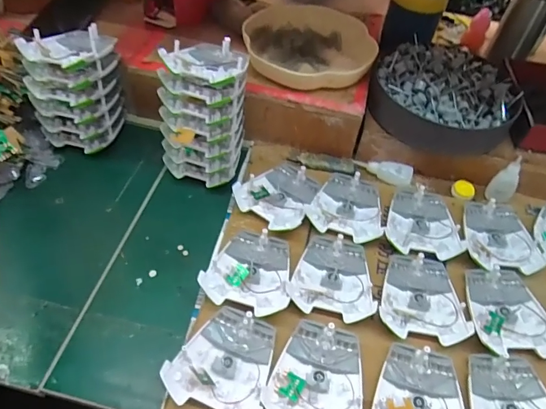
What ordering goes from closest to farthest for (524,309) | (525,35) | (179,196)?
(524,309) < (179,196) < (525,35)

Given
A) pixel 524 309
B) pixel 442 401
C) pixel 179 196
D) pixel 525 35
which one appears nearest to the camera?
pixel 442 401

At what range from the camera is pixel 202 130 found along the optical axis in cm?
55.0

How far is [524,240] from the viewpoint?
542 millimetres

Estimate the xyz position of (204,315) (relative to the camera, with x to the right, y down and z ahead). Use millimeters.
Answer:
(-77, 125, 468)

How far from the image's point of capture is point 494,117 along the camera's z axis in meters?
0.599

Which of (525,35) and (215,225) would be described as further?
(525,35)

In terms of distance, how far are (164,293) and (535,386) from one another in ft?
1.368

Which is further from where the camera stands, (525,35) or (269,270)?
(525,35)

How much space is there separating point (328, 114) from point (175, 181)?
23.6 cm

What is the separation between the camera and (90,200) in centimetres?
57.3

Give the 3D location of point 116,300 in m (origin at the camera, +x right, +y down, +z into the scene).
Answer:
(-0.181, 0.111, 0.483)

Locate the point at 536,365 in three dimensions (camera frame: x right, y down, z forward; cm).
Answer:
(28.5, 17.5, 44.5)

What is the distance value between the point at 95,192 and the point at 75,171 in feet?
0.160

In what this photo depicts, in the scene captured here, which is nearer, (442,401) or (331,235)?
(442,401)

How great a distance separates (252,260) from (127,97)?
1.100 ft

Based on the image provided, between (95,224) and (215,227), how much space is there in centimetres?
15.5

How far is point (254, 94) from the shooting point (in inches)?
23.55

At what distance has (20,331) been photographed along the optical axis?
45.6cm

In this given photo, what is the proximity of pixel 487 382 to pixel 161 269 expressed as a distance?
15.37 inches

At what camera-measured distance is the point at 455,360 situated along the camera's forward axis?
0.447 meters

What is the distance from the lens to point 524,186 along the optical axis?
2.021ft

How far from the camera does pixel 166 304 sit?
484 mm
